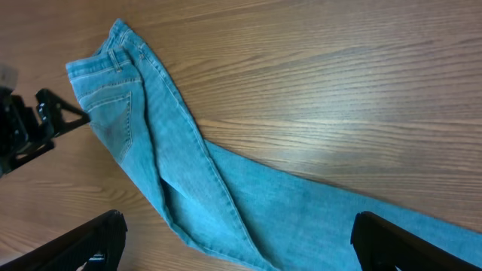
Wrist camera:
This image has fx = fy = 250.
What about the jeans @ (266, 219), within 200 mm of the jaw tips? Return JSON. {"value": false}
